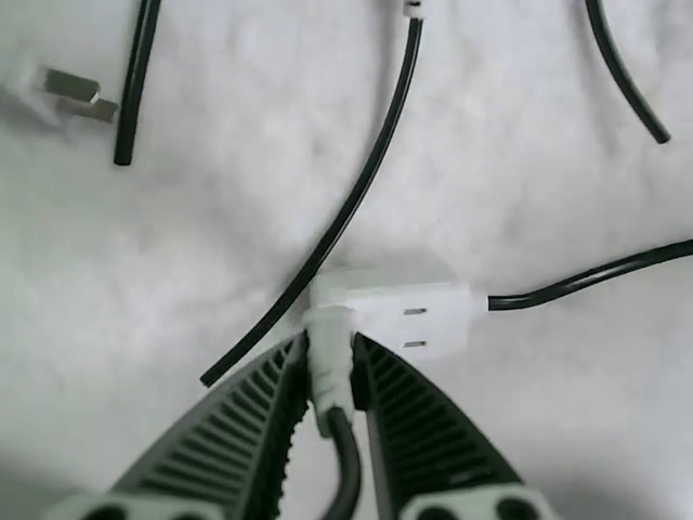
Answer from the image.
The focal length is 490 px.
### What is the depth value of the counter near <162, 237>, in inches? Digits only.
6.3

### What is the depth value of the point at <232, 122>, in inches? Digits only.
5.8

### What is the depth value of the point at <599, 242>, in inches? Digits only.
6.6

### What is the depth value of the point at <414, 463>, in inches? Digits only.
3.4

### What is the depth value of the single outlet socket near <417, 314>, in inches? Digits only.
6.6

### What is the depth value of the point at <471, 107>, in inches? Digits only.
5.9

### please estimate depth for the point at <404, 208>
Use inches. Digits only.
6.3

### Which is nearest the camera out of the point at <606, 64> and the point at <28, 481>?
point at <606, 64>

